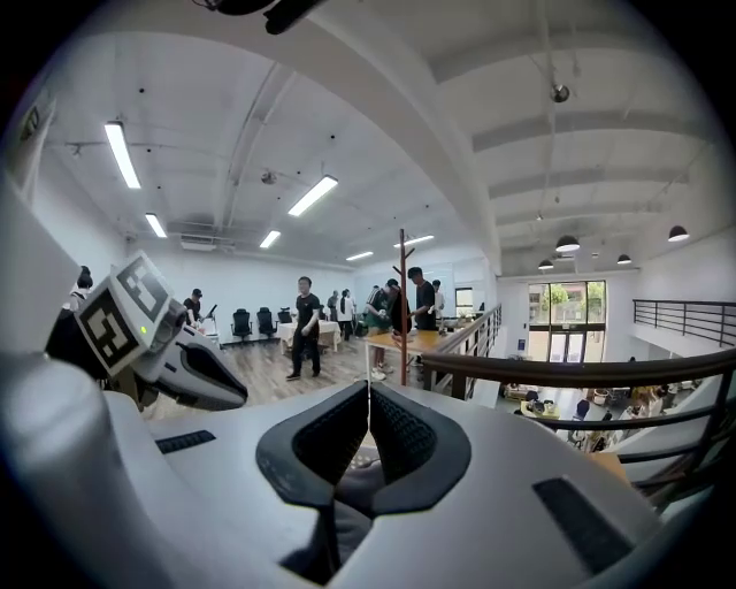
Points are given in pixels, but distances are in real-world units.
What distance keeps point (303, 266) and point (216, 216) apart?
314.3 centimetres

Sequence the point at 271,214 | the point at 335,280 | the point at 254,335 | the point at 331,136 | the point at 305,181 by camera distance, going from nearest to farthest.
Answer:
the point at 331,136 → the point at 305,181 → the point at 271,214 → the point at 254,335 → the point at 335,280

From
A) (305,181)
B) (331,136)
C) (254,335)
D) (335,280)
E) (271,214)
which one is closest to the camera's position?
(331,136)

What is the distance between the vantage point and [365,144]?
2126 mm

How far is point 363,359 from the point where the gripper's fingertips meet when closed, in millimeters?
3713

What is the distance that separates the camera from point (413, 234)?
5325mm

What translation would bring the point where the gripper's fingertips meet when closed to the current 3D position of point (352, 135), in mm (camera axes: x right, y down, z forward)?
(-249, -2325, 1826)

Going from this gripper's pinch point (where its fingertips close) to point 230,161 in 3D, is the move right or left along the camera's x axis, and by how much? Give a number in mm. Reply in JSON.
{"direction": "left", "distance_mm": 2074}

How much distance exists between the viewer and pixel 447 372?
0.65 meters

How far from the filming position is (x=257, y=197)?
3.06 m

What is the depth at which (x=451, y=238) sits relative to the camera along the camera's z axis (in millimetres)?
5012

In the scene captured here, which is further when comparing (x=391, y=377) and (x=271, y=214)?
(x=271, y=214)

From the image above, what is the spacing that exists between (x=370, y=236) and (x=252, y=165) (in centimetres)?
438.3

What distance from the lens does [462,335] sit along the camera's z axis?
114.5cm

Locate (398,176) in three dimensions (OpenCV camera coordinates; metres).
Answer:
(0.531, -2.269, 2.909)

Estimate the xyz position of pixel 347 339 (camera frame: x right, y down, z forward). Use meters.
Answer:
(-0.702, 1.373, 5.247)

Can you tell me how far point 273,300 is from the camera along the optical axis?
5.23 m

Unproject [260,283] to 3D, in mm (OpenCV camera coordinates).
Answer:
(-3497, -383, 4972)

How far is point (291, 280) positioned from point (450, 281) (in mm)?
5210

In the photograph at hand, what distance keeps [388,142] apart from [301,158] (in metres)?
1.38

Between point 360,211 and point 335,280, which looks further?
point 335,280

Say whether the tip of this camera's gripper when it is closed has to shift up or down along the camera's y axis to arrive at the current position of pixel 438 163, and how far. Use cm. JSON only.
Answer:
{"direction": "up", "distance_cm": 90.1}

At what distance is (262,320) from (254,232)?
271.5 cm

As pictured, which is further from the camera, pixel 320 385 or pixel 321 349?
pixel 321 349

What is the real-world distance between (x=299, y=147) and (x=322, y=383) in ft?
12.06

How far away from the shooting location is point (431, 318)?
2.56 meters

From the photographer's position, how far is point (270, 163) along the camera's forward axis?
224.4cm
